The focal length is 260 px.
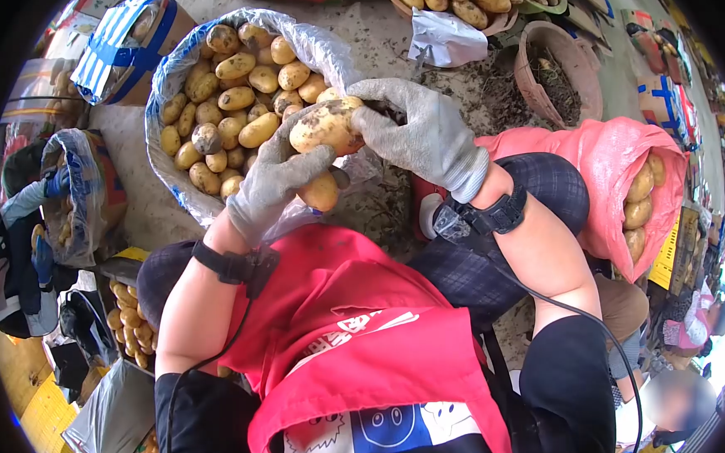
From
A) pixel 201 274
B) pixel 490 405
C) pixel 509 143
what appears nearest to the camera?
pixel 490 405

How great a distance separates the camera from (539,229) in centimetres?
21.9

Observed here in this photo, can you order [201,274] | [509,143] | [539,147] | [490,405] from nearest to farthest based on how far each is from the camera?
[490,405], [201,274], [539,147], [509,143]

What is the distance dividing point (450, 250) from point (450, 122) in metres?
0.24

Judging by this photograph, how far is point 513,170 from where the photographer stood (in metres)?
0.30

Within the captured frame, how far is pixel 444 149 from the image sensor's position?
0.20m

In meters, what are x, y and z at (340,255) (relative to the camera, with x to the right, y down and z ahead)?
(-0.042, 0.056, 0.490)

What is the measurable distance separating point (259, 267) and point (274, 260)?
21 mm

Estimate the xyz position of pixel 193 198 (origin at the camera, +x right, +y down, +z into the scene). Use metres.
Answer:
(-0.328, -0.061, 0.420)

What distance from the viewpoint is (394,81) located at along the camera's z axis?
20.8 centimetres

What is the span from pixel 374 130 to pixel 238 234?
0.18 meters

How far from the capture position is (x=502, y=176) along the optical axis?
211mm

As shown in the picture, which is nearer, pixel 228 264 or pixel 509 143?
pixel 228 264

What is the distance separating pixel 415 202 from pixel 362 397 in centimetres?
59.9

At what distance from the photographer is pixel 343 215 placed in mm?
707

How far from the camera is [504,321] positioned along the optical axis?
846 millimetres

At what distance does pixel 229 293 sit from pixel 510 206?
32.0 cm

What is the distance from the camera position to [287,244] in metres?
0.43

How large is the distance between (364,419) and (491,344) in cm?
31.8

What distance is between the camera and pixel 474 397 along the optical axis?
0.17 meters

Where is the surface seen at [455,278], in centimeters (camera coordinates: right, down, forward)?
(14.5, 8.0, 37.6)

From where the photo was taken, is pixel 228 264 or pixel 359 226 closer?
pixel 228 264
